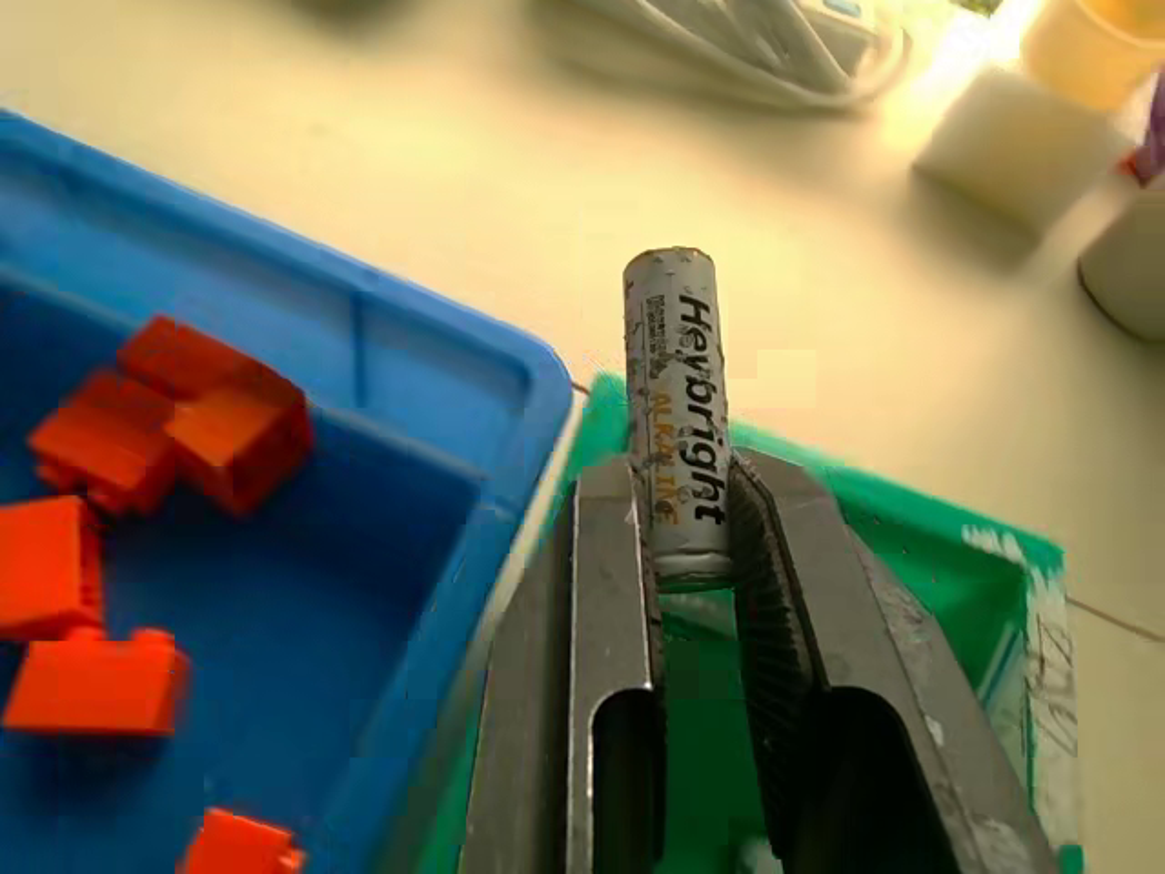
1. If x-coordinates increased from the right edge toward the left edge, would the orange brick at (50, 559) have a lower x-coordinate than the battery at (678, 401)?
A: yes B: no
B
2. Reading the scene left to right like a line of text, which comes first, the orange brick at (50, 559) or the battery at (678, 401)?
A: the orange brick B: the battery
A
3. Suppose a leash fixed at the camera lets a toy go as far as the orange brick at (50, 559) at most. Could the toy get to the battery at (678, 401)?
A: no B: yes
B
